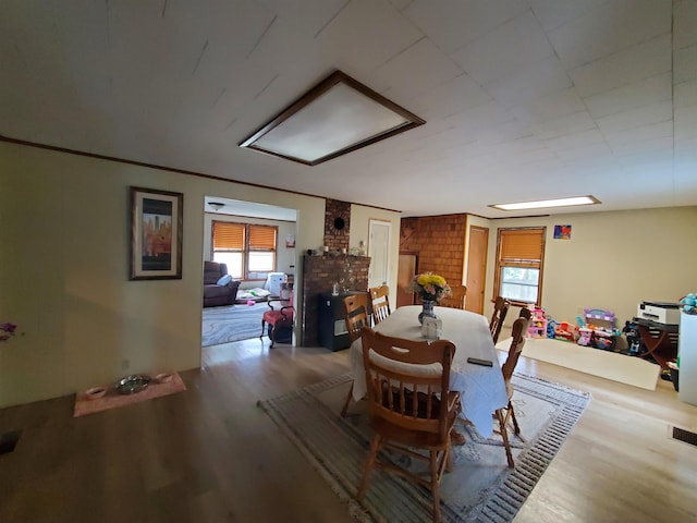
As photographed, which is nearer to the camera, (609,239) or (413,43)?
(413,43)

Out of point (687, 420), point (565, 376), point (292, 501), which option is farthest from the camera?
point (565, 376)

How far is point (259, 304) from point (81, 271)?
460 centimetres

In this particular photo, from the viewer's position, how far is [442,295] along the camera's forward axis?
261cm

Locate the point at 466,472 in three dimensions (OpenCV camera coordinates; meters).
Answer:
(0.82, 1.47, 1.92)

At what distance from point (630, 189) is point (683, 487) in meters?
2.93

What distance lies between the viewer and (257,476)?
1.83 meters

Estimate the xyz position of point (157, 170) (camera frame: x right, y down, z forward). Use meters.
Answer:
(-2.10, -1.00, 3.03)

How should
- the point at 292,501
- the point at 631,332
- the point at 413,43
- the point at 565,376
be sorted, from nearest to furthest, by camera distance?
the point at 413,43
the point at 292,501
the point at 565,376
the point at 631,332

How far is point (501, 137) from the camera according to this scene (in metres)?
1.94

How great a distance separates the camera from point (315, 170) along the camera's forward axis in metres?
2.94

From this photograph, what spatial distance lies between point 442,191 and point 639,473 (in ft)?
10.2

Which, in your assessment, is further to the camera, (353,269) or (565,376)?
(353,269)

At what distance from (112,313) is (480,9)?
3740 mm

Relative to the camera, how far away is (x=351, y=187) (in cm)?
372

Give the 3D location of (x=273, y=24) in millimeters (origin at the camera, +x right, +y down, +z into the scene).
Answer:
(-276, -876, 1021)

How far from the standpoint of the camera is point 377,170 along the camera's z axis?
9.32 ft

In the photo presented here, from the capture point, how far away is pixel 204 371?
3.35 metres

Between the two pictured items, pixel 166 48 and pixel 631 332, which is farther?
pixel 631 332

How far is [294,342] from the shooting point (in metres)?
4.32

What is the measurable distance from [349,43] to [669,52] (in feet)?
4.09

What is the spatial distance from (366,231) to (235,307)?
3.84 meters

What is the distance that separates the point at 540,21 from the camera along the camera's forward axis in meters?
0.95
